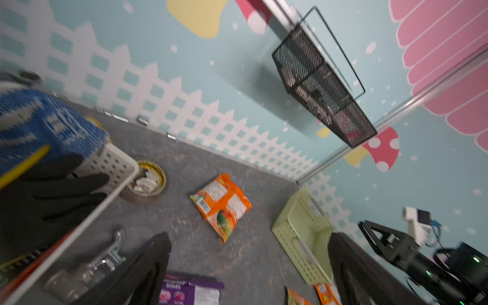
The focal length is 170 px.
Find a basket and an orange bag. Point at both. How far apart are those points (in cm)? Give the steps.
Basket: at (292, 233), depth: about 52.7 cm
Orange bag: at (222, 203), depth: about 45.5 cm
Offset in the image plane: about 23.1 cm
Depth offset = 52.7 - 45.5 = 7.2 cm
Total distance = sqrt(offset in the image plane^2 + depth offset^2) = sqrt(23.1^2 + 7.2^2) = 24.2 cm
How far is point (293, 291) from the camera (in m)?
0.482
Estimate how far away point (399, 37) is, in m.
0.519
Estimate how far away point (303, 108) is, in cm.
63.1
